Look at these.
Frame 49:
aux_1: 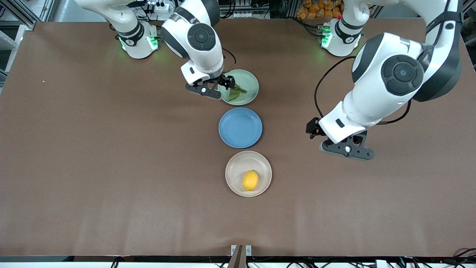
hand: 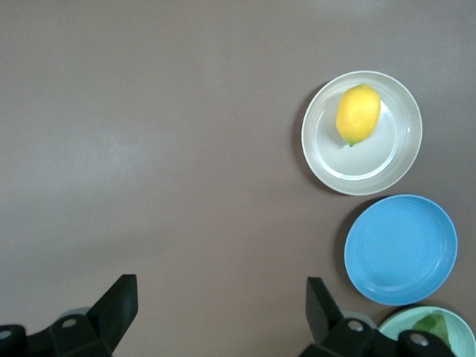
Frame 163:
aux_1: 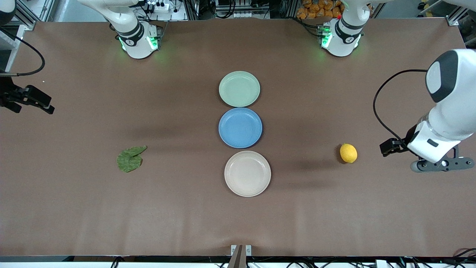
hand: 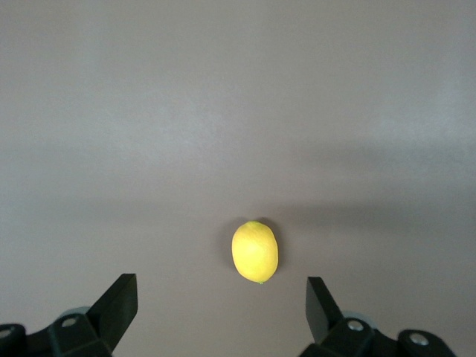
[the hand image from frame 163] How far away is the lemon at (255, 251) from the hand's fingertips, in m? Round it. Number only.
0.21
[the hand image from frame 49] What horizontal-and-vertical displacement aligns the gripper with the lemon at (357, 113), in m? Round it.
right by 0.18, then up by 0.14
